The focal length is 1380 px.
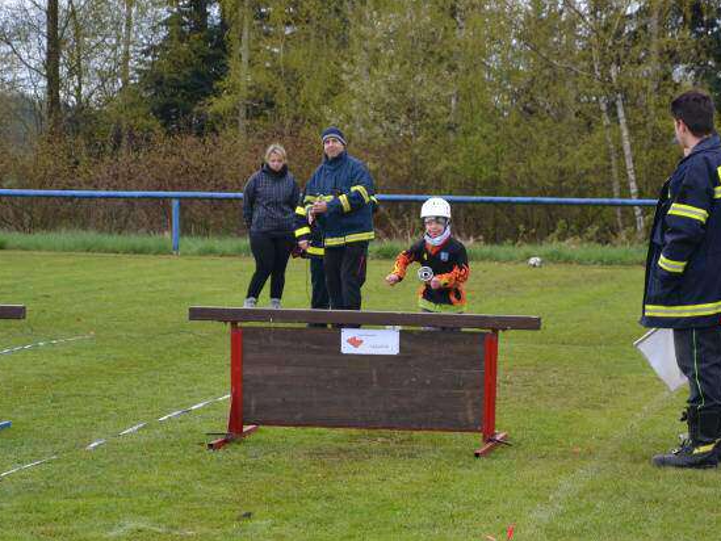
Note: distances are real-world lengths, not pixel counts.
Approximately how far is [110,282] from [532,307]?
6.41m

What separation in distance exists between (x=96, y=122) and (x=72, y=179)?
10.9 meters

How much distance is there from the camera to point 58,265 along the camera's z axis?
2328cm

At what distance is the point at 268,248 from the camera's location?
15.1 meters

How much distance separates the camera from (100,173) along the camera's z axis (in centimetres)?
3186

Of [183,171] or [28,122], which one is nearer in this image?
[183,171]

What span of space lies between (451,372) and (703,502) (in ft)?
6.61

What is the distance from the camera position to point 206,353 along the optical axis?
525 inches

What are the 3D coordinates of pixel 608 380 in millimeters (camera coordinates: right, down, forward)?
(2147, 948, 11823)

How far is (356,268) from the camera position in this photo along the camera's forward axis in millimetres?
13213

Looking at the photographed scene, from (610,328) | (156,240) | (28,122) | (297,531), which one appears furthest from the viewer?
(28,122)

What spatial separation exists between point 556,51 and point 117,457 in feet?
85.5

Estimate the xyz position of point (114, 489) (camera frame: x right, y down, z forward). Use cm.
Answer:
(-130, 116, 731)

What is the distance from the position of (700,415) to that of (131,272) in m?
15.2

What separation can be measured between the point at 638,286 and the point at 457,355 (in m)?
12.4

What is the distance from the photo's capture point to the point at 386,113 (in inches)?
1345

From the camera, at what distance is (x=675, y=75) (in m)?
34.3

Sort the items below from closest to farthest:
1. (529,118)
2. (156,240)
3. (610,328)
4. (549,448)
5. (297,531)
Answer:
(297,531) → (549,448) → (610,328) → (156,240) → (529,118)

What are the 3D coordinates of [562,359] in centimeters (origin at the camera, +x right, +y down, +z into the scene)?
(194, 85, 1313)

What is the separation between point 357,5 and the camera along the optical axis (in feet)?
129

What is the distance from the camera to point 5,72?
1531 inches

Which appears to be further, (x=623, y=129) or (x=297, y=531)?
(x=623, y=129)

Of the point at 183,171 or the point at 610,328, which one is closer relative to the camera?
the point at 610,328
